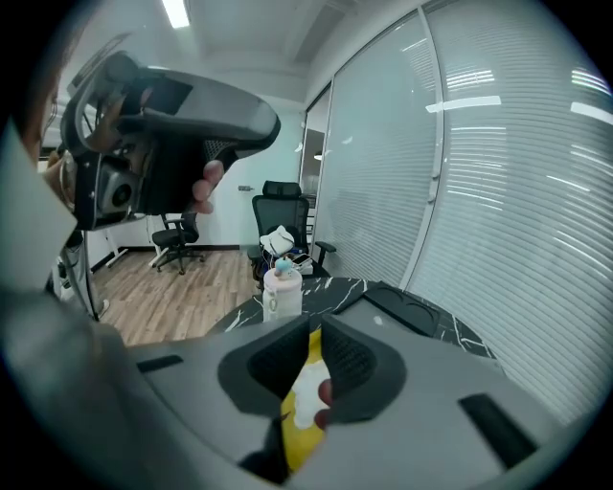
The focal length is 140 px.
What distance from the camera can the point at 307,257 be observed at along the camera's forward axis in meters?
1.106

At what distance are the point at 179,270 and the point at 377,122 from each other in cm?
250.4

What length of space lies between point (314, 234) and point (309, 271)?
1.835 ft

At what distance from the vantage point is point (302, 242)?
4.345 feet

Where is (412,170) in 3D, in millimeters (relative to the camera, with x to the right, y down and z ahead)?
(463, -329, 529)

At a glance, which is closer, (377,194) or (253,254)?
(377,194)

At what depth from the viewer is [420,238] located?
1.674ft

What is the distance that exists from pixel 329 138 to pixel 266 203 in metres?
0.849

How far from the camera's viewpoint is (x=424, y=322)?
25.9 centimetres

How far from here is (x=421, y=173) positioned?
48.8cm

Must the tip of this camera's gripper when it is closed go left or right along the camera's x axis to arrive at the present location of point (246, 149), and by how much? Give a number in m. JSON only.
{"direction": "left", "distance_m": 0.038}

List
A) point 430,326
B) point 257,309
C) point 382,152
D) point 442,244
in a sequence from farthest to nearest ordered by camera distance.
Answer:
1. point 382,152
2. point 442,244
3. point 257,309
4. point 430,326

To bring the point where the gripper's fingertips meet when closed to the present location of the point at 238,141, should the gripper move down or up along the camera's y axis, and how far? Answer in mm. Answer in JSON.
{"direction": "up", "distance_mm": 114}

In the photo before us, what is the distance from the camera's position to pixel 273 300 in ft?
0.709

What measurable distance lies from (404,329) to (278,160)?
7.700 ft

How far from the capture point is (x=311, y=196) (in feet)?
7.590

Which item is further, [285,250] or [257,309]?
[285,250]

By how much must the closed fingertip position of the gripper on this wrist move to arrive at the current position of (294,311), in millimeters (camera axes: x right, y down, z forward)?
(-20, 70, 138)

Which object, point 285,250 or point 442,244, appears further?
point 285,250

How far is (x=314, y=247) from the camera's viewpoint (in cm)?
152.3

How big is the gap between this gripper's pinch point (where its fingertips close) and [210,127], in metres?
0.133

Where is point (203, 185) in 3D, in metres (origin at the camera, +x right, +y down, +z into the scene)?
(-0.076, -0.042, 0.085)

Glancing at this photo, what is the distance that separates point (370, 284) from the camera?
54.3 cm

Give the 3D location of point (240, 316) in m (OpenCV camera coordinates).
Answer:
(-0.176, 0.187, 0.326)

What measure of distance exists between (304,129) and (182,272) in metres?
2.660

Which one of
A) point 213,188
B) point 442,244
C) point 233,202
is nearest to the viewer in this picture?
point 213,188

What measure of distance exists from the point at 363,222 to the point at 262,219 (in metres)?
0.822
